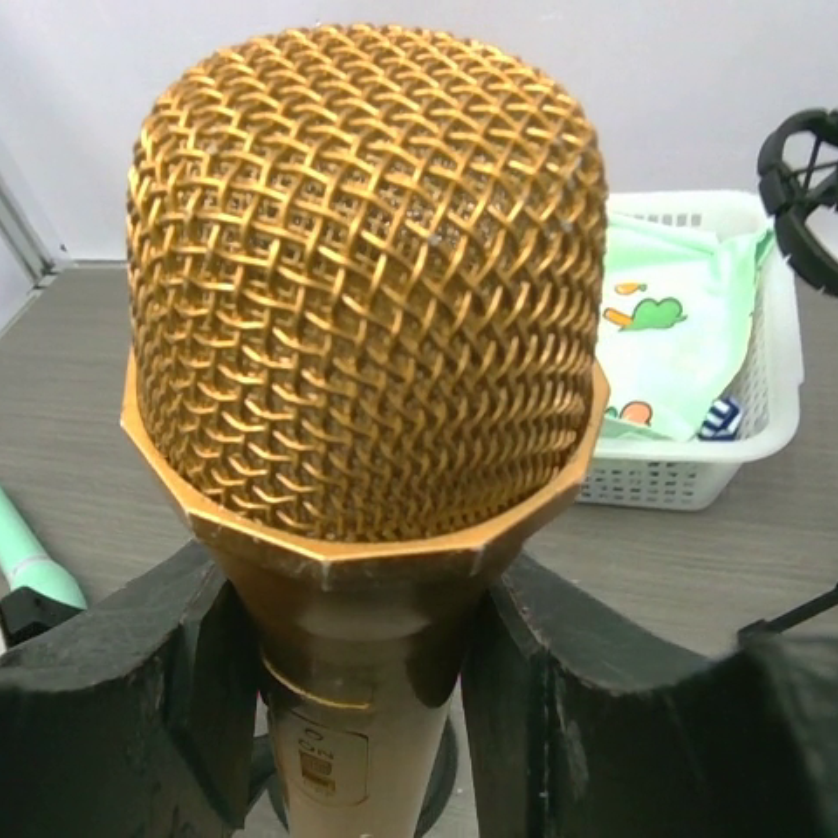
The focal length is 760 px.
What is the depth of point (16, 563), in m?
0.56
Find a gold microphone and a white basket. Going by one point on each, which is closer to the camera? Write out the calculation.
Gold microphone: at (367, 384), depth ~ 6.7 cm
White basket: at (645, 463), depth ~ 44.5 cm
Depths: 6.7 < 44.5
Answer: gold microphone
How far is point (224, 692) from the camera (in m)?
0.10
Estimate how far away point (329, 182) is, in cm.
6.3
